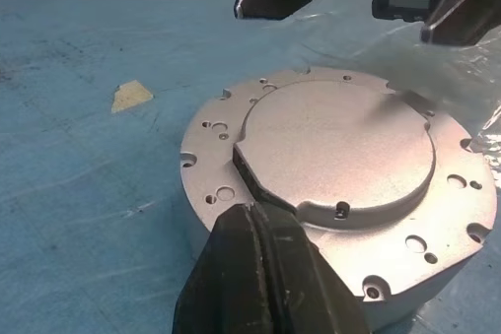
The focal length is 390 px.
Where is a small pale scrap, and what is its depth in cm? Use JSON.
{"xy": [129, 95], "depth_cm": 22.3}
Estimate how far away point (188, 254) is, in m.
0.139
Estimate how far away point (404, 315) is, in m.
0.118
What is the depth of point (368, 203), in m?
0.102
